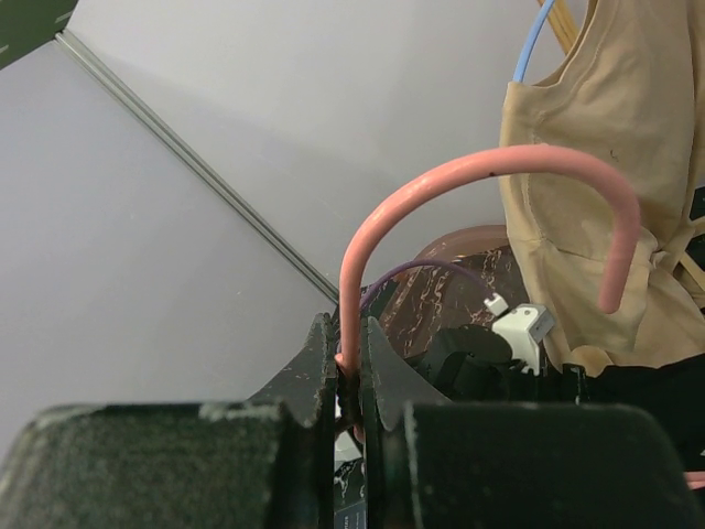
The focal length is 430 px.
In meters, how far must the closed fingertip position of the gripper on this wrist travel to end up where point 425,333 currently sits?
0.833

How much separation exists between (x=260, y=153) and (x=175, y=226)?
264mm

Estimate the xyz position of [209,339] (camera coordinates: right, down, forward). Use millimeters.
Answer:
(-346, 166, 1012)

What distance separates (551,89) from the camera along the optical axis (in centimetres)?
46.0

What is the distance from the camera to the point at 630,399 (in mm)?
562

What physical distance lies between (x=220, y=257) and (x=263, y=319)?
19.4 centimetres

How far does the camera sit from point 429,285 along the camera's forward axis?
1.068m

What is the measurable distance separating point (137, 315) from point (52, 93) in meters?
0.495

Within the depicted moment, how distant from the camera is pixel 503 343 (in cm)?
40.9

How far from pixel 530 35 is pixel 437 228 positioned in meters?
0.612

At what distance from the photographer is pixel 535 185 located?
1.634ft

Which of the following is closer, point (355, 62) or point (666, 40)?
point (666, 40)

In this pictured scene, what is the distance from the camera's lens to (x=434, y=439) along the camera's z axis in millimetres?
38

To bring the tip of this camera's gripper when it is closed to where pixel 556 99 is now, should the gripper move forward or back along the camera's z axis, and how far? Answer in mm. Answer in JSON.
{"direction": "forward", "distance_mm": 316}

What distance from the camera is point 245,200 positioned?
1.147 metres

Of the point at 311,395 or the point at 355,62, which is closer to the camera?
the point at 311,395

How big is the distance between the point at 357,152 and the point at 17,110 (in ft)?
2.220

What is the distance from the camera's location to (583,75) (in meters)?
0.475

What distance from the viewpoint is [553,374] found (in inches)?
17.09

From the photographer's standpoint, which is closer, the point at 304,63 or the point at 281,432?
the point at 281,432

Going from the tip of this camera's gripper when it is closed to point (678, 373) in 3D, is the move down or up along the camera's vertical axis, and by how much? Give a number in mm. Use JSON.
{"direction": "down", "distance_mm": 112}

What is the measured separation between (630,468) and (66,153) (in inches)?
42.69

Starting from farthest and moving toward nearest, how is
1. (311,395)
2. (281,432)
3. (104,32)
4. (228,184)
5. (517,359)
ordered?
(228,184)
(104,32)
(517,359)
(311,395)
(281,432)

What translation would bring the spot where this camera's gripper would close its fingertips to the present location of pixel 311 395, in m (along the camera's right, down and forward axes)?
(-0.007, 0.004, -0.067)

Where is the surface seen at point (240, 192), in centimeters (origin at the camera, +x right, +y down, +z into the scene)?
(-30.5, -20.2, 113.1)

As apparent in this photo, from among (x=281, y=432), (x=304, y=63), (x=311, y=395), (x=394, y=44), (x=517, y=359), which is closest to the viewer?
(x=281, y=432)

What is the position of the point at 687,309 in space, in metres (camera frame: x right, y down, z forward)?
(0.458, 0.055, 0.590)
